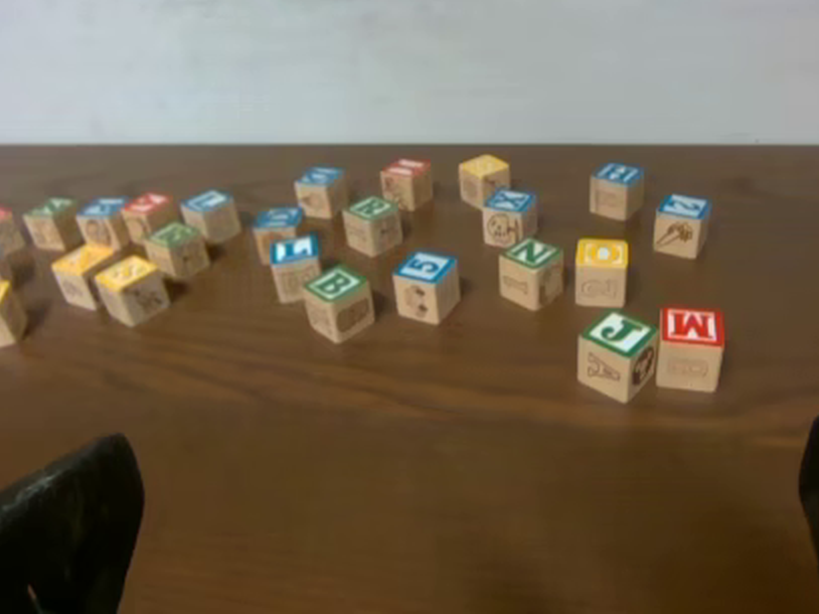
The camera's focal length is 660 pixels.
The yellow-faced cube at x=604, y=252 lies roughly 31.4 centimeters from the fingertips.
Counting only the direction the gripper points, the small wooden cube at x=616, y=343 is ahead of the jaw tips by 20.4 centimeters.
To be in line with the small wooden cube at x=616, y=343, the fingertips should slide 7.8 centimeters to the right.
